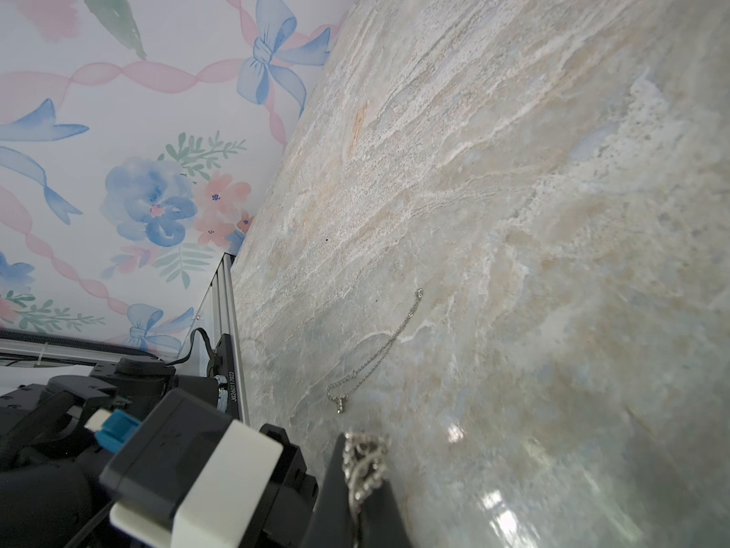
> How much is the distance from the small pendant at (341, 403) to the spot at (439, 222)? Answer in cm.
roughly 14.0 cm
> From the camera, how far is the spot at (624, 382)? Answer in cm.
roughly 11.5 cm
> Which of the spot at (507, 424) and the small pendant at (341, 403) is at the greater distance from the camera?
the small pendant at (341, 403)
